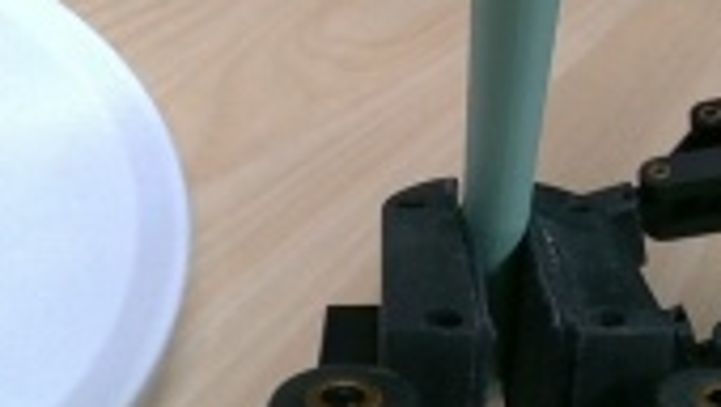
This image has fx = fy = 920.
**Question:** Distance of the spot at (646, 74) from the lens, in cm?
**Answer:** Maybe 38.3cm.

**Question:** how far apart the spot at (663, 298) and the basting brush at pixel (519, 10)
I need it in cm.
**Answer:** Straight line: 23.5cm.

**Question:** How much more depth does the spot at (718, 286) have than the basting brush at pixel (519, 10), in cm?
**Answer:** Roughly 22.7cm.

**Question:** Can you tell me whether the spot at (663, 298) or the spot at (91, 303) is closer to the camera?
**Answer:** Pretty sure it's the spot at (91, 303).

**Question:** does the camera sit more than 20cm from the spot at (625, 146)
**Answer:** Yes

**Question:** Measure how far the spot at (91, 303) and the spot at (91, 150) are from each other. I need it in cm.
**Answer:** Roughly 4.9cm in a straight line.

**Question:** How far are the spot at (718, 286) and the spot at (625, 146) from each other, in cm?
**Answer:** approx 6.6cm

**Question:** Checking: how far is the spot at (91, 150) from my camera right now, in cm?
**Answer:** About 25.0cm from the camera.

